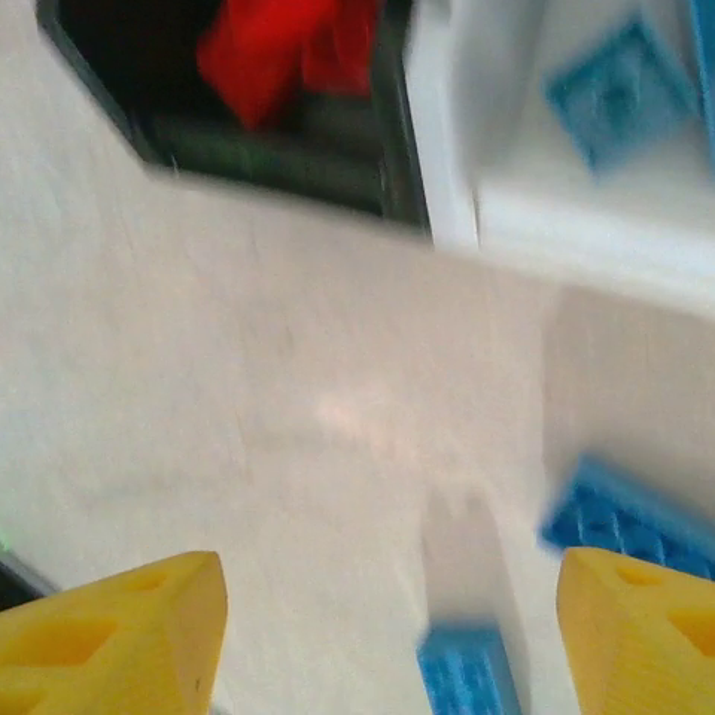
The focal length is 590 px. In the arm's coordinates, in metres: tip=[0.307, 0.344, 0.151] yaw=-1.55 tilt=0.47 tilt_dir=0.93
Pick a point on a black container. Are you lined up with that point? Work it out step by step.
Black container: at (338, 149)
Spot straight below the gripper: (525, 391)
Error right in the image ≈ -0.052 m
Error up in the image ≈ 0.084 m
Image right, in the arm's axes = (cos(yaw), sin(yaw)) = (cos(-1.55), sin(-1.55)) = (0.021, -1.000)
Image up, in the arm's axes = (-sin(yaw), cos(yaw)) = (1.000, 0.021)
Move = error right × image right + error up × image up = -0.052 × (0.021, -1.000) + 0.084 × (1.000, 0.021) = (0.083, 0.054) m
New position = tip + move = (0.307, 0.344) + (0.083, 0.054) = (0.390, 0.398) m
Distance to move = √(0.083² + 0.054²) = 0.099 m
Lined up (within 0.02 m)? 0.099 ≥ 0.02, so no
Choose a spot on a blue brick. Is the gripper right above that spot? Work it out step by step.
Blue brick: at (607, 510)
Spot straight below the gripper: (525, 391)
Error right in the image ≈ 0.031 m
Error up in the image ≈ -0.034 m
Image right, in the arm's axes = (cos(yaw), sin(yaw)) = (cos(-1.55), sin(-1.55)) = (0.021, -1.000)
Image up, in the arm's axes = (-sin(yaw), cos(yaw)) = (1.000, 0.021)
Move = error right × image right + error up × image up = 0.031 × (0.021, -1.000) + (-0.034) × (1.000, 0.021) = (-0.033, -0.032) m
New position = tip + move = (0.307, 0.344) + (-0.033, -0.032) = (0.274, 0.312) m
Distance to move = √((-0.033)² + (-0.032)²) = 0.046 m
Lined up (within 0.02 m)? 0.046 ≥ 0.02, so no
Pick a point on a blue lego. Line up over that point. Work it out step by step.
Blue lego: at (627, 93)
Spot straight below the gripper: (525, 391)
Error right in the image ≈ 0.031 m
Error up in the image ≈ 0.094 m
Image right, in the arm's axes = (cos(yaw), sin(yaw)) = (cos(-1.55), sin(-1.55)) = (0.021, -1.000)
Image up, in the arm's axes = (-sin(yaw), cos(yaw)) = (1.000, 0.021)
Move = error right × image right + error up × image up = 0.031 × (0.021, -1.000) + 0.094 × (1.000, 0.021) = (0.095, -0.029) m
New position = tip + move = (0.307, 0.344) + (0.095, -0.029) = (0.402, 0.315) m
Distance to move = √(0.095² + (-0.029)²) = 0.099 m
Lined up before moving (within 0.02 m)? 0.099 ≥ 0.02, so no
